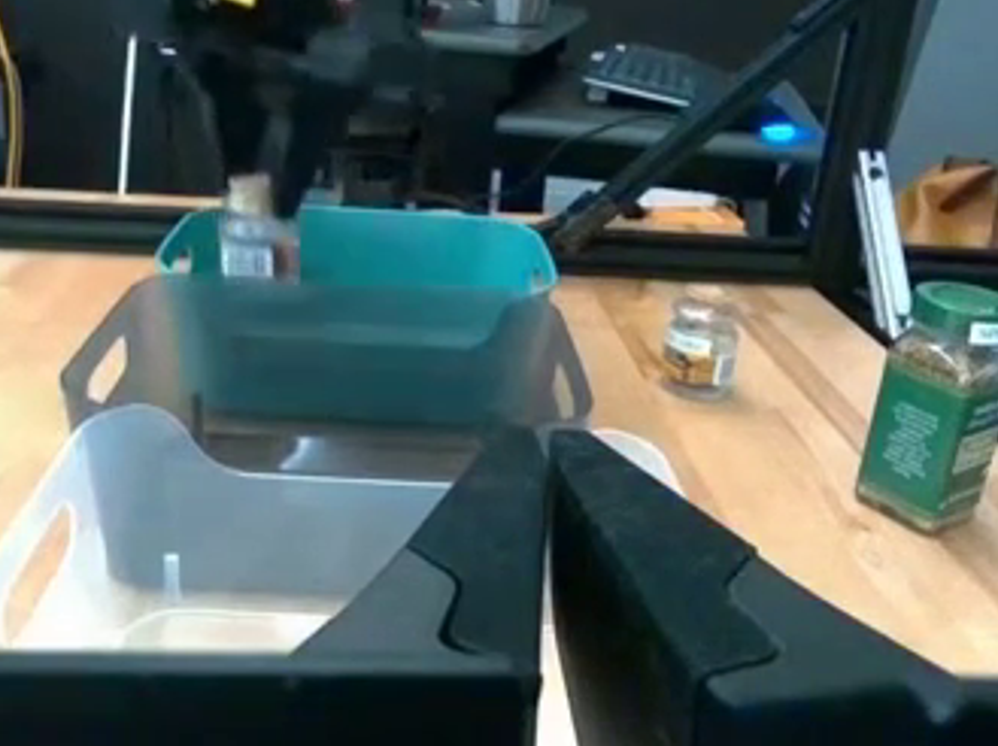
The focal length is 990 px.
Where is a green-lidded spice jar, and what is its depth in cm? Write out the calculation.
Pixel: (950, 359)
Endpoints: (906, 521), (976, 289)
Apparent size = sqrt((976 - 906)^2 + (521 - 289)^2) = 242 px
Physical size ≈ 11.1 cm
Distance from the camera = focal length * physical size / apparent size = 990 * 11.1 / 242 = 45.4 cm
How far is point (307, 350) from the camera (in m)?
0.505
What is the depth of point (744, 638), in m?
0.062
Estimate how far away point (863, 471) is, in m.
0.469
